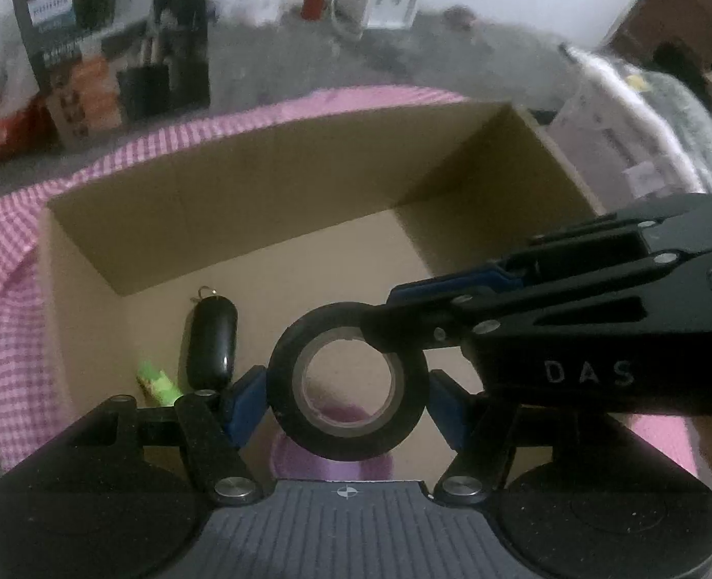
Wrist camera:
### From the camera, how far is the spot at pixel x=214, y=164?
The spot at pixel x=214, y=164 sits 17.1cm from the camera.

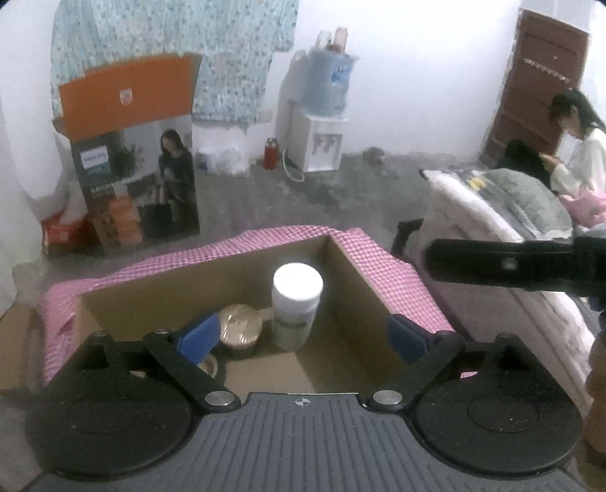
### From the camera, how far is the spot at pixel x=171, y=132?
The spot at pixel x=171, y=132 sits 78.5cm from the camera.

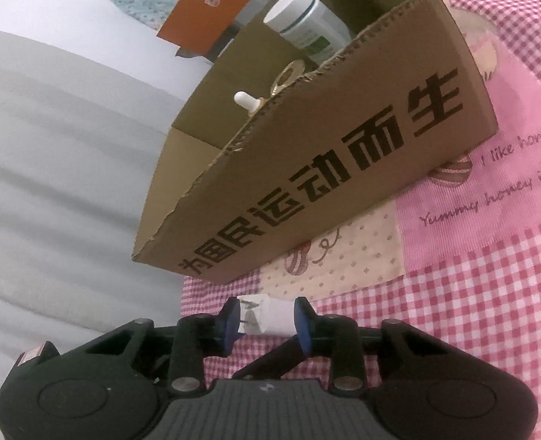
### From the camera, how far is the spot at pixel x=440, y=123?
The spot at pixel x=440, y=123 sits 11.7cm from the camera.

